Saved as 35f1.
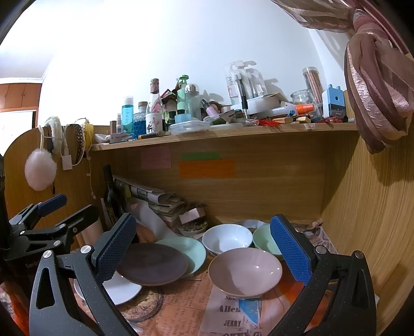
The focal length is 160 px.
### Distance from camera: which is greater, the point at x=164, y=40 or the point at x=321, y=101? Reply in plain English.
It's the point at x=164, y=40.

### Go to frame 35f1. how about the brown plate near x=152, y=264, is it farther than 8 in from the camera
Yes

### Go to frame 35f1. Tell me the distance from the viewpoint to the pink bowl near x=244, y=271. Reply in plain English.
12.6 in.

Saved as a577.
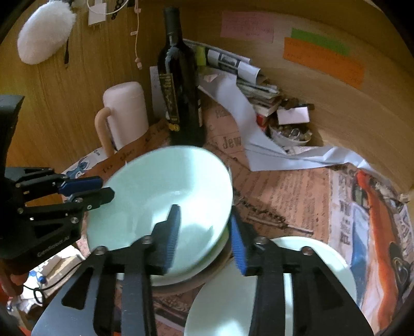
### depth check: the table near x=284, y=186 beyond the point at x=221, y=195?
Yes

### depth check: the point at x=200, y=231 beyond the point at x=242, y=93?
No

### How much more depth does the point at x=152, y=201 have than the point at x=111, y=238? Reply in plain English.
My estimate is 1.8 in.

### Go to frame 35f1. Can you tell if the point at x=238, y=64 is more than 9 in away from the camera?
Yes

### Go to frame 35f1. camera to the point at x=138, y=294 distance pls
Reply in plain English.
10.2 in or so.

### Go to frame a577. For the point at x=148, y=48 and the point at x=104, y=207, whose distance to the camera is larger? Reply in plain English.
My answer is the point at x=148, y=48.

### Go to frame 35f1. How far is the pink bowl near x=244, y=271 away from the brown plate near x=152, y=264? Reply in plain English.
Estimated: 9.4 in.

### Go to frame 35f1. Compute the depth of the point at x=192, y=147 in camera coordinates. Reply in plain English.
21.7 in from the camera.

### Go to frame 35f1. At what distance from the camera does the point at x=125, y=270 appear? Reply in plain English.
The point at x=125, y=270 sits about 11.9 in away.

